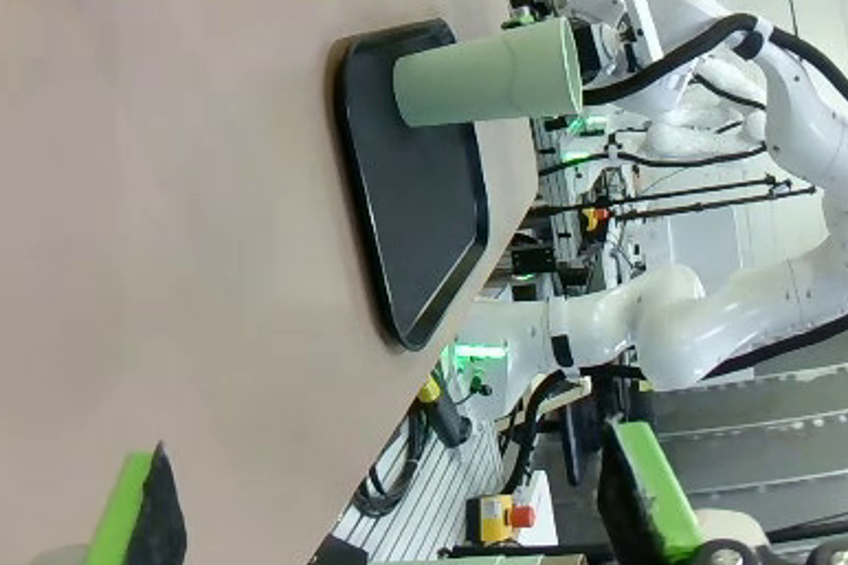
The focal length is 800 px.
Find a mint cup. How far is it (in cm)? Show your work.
Position in the image: (517, 73)
Endpoints: (397, 96), (576, 63)
Apparent size = sqrt((576 - 397)^2 + (96 - 63)^2) = 182 px
Physical size: about 16.3 cm
Depth = focal length * physical size / apparent size = 800 * 16.3 / 182 = 71.6 cm
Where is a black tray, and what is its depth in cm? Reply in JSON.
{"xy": [416, 183], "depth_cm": 72.9}
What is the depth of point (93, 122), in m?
0.344
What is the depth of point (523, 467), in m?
1.378
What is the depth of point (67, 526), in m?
0.287
